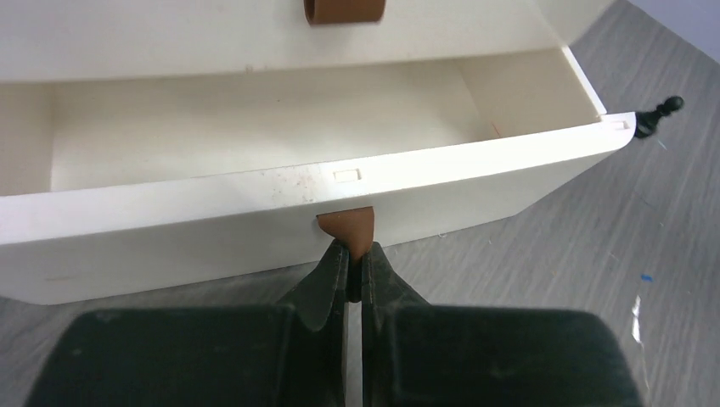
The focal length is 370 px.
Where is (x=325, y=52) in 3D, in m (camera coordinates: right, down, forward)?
(-0.013, -0.057, 0.135)

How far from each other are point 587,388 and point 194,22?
0.129m

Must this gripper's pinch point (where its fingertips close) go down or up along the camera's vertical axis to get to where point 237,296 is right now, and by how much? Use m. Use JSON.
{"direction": "down", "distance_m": 0.024}

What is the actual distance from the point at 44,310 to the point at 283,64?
0.139 metres

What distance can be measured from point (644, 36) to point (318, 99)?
308 millimetres

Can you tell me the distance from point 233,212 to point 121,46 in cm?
6.5

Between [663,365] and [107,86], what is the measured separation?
338mm

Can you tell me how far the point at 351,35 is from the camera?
0.431 feet

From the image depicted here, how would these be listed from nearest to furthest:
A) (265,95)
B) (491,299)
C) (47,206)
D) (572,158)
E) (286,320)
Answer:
(286,320) → (47,206) → (572,158) → (491,299) → (265,95)

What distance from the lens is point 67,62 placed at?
0.370 feet

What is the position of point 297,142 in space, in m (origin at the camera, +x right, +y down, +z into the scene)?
(-0.035, -0.036, 0.206)

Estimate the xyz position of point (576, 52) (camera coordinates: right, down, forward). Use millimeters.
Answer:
(175, -124, 292)

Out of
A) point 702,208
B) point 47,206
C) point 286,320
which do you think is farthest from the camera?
point 702,208

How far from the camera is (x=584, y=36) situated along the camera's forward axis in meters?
0.303

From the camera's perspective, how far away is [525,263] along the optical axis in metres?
0.205

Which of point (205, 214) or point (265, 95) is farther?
point (265, 95)

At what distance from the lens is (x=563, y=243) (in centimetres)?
21.6

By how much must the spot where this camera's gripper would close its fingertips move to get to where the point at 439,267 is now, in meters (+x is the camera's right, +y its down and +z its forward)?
(0.044, 0.015, 0.043)

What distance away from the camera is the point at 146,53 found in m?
0.117

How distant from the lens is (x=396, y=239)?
0.181 metres

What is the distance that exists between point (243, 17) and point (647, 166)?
0.282 metres

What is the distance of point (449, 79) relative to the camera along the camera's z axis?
0.248 m

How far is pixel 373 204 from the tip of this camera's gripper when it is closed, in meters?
0.031

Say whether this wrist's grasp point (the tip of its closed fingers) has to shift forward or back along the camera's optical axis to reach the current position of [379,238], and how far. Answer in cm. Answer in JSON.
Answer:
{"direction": "forward", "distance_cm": 2.1}

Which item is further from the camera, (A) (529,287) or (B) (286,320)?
(A) (529,287)

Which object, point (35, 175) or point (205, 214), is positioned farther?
point (35, 175)

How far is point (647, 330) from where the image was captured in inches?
8.05
